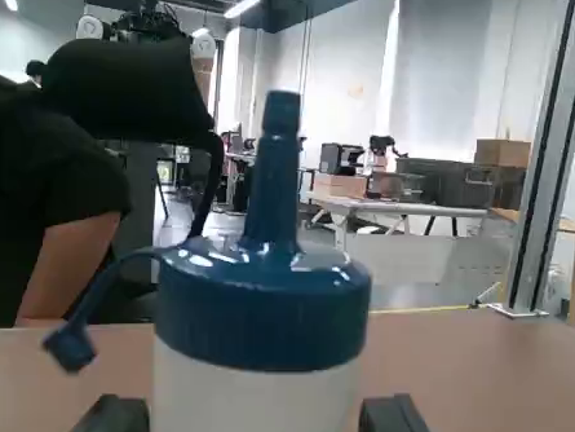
What distance is the workbench located at (402, 207) from the camera at?
(A) 2.25m
(B) 1.26m
(C) 0.70m
(D) 0.39m
A
Calculate the distance from pixel (231, 42) to the workbench located at (402, 207).
(A) 9.81m
(B) 4.78m
B
From this vantage point, how far off is pixel (557, 98)?
(A) 0.65m
(B) 0.38m
A
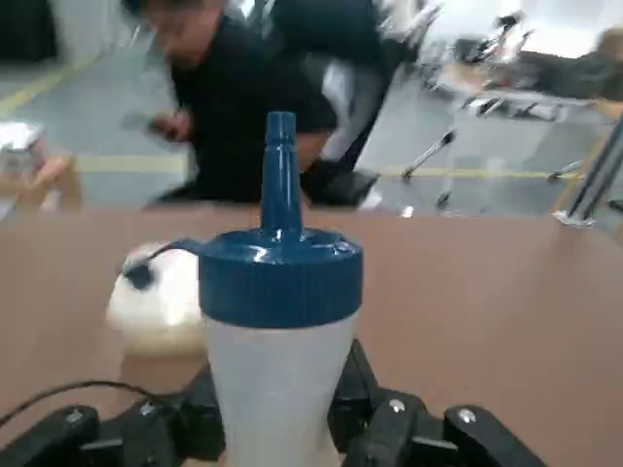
What distance is the person located at (244, 108) from the camera at?
(A) 0.24m
(B) 0.47m
(C) 0.93m
(D) 0.12m
C
Calculate the distance from the person located at (244, 108) to pixel (508, 190).
(A) 2.59m
(B) 3.99m
A
From this vantage point, how far off is pixel (241, 74)?
(A) 2.81m
(B) 1.59m
(C) 0.90m
C
